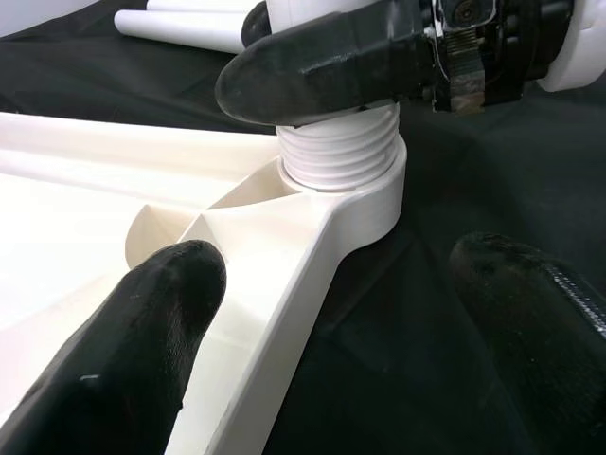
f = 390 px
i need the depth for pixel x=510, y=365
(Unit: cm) Somewhere near 7.6 centimetres.
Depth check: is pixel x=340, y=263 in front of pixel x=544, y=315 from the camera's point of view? no
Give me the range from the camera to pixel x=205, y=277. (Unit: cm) About 8.6 centimetres from the camera.
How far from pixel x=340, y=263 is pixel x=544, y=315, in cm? 14.6 centimetres or so.
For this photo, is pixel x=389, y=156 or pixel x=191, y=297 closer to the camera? Looks like pixel x=191, y=297.
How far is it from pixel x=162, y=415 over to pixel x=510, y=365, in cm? They're about 6.6 centimetres apart.
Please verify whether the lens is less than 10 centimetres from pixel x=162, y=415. yes
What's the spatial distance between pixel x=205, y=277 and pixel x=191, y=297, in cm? Estimated: 0.8 centimetres.
